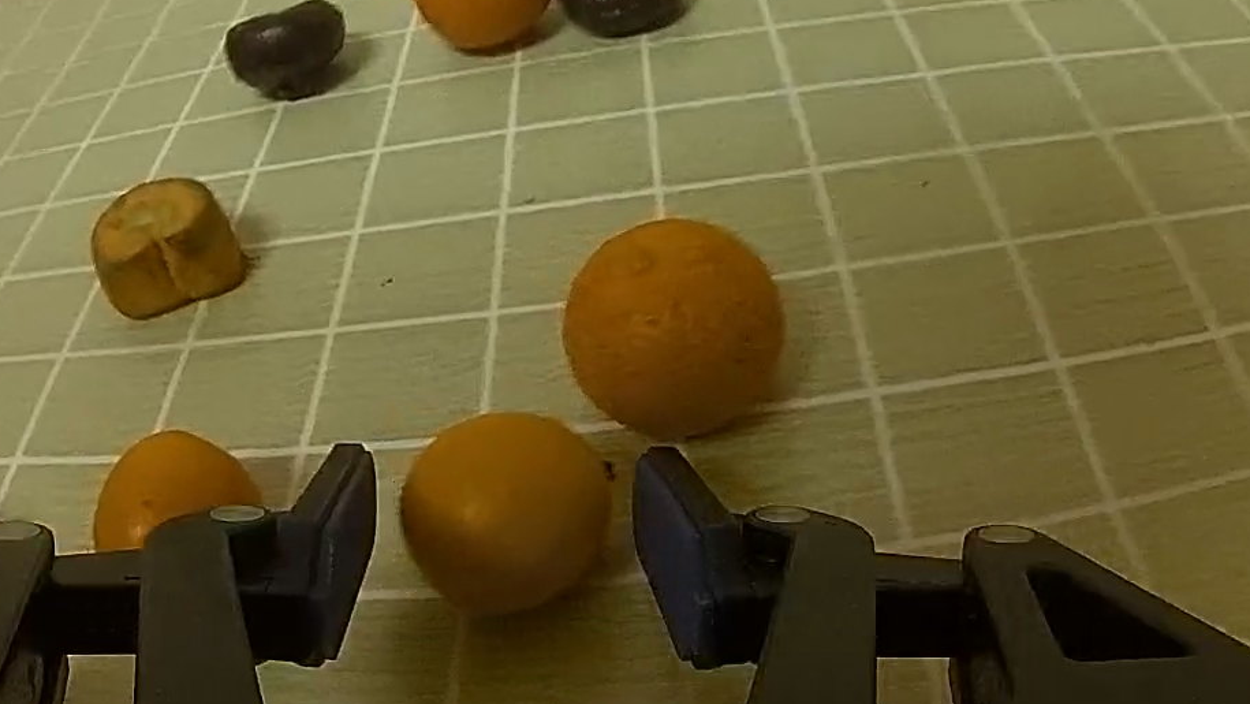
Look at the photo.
On the image's horizontal axis, does the orange fruit at column 675, row 313 fall left or right of the small orange at column 174, row 473?
=> Right
Given a 7 centimetres finger opening, is the orange fruit at column 675, row 313 narrow enough? Reply YES or NO.
=> YES
To get to the small orange at column 174, row 473, does the orange fruit at column 675, row 313 need to travel up or down in the frame?
=> Down
